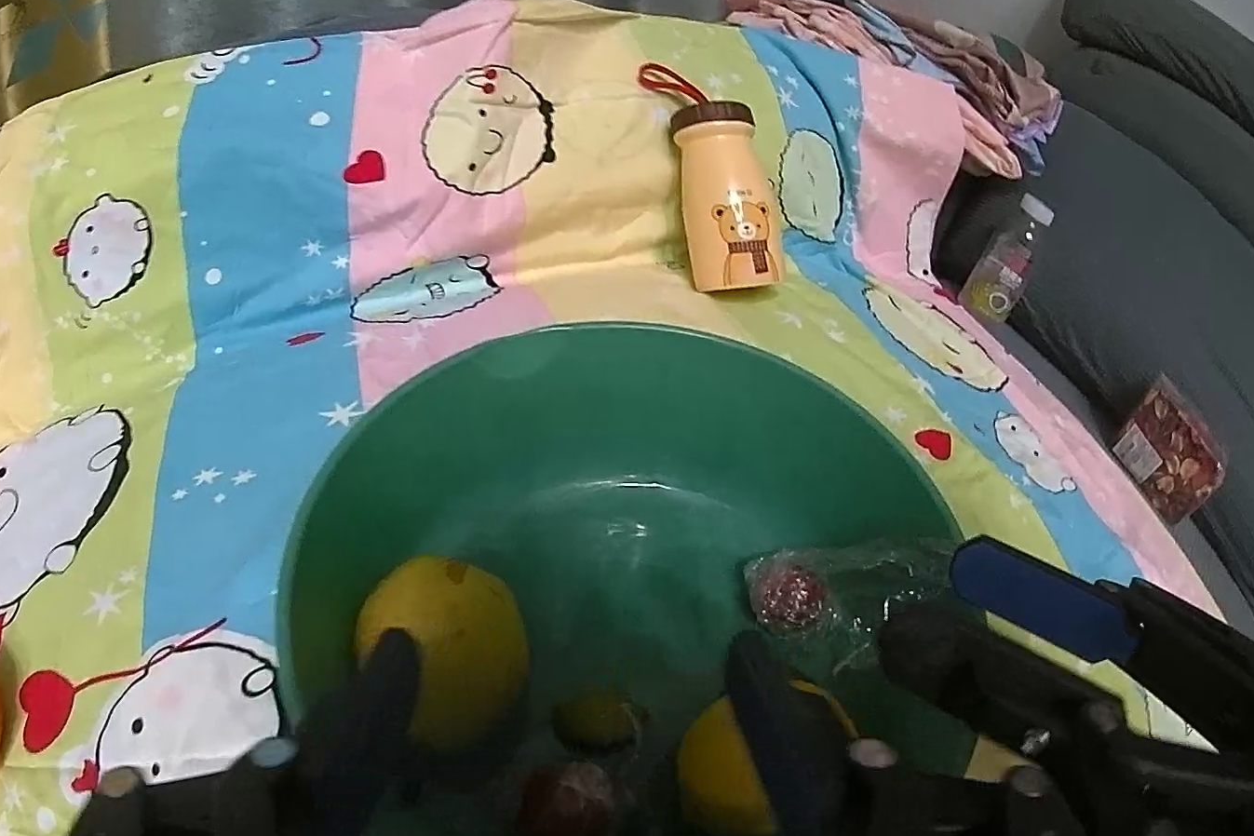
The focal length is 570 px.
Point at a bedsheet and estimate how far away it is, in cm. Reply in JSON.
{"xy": [110, 337], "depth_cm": 28.7}
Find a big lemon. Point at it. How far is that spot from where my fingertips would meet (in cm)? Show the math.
Where the fingertips would meet: pixel (579, 642), depth: about 13.1 cm
Big lemon: pixel (462, 614), depth: about 16.0 cm
Ahead = object depth - fingertip depth = 16.0 - 13.1 = 2.9 cm
Right of the fingertips: about -3.4 cm
Down from the fingertips: about 0.0 cm
Distance = sqrt(ahead^2 + right^2 + down^2) = sqrt(2.9^2 + (-3.4)^2 + 0.0^2) = 4.5 cm
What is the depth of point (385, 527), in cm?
18.4
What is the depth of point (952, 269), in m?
0.56
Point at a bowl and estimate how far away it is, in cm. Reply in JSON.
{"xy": [612, 467], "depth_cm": 24.5}
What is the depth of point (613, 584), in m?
0.23
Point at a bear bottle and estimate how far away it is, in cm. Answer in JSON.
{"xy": [730, 219], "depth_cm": 34.6}
